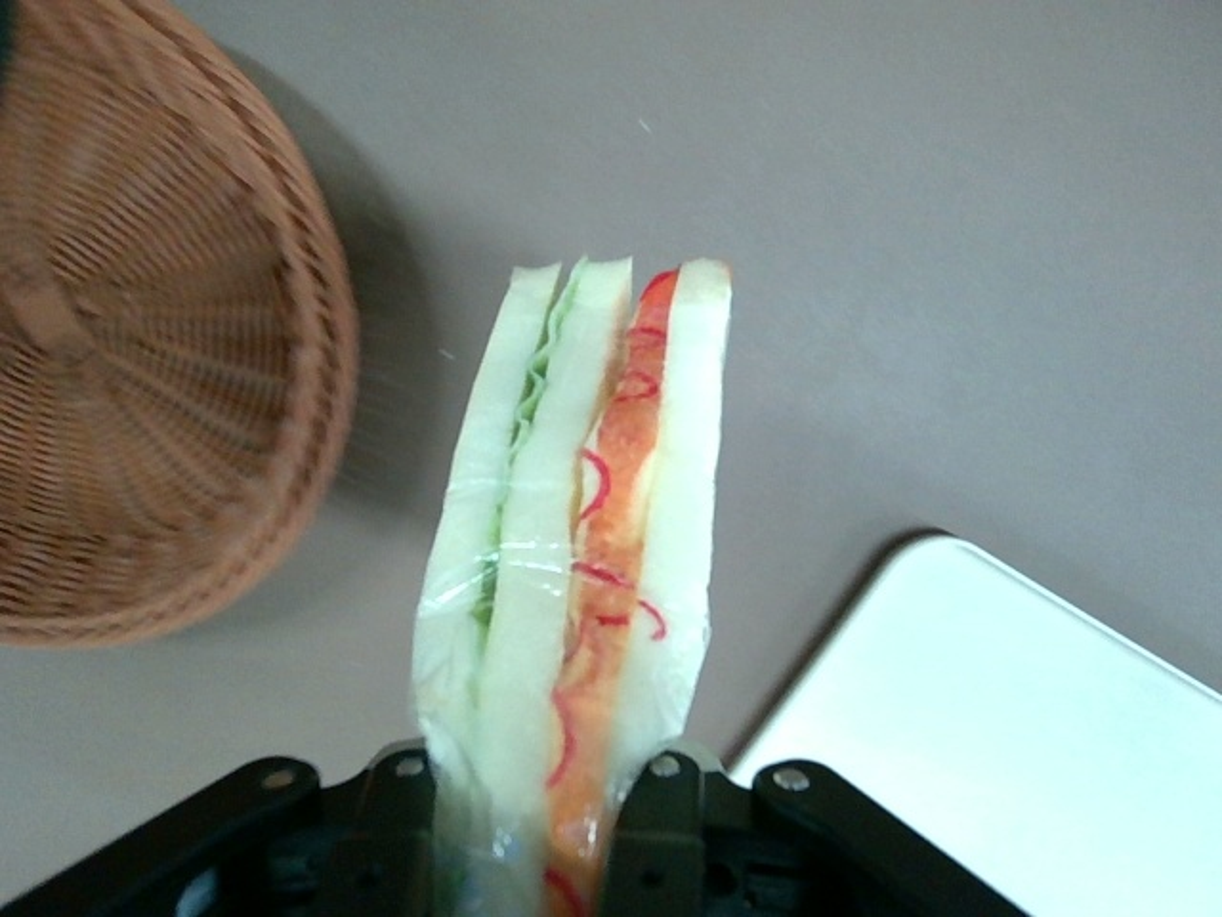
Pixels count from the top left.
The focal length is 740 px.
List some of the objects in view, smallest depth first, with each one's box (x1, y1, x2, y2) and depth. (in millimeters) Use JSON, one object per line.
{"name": "brown wicker basket", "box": [0, 0, 357, 646], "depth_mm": 340}
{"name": "white rectangular tray", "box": [731, 537, 1222, 917], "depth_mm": 434}

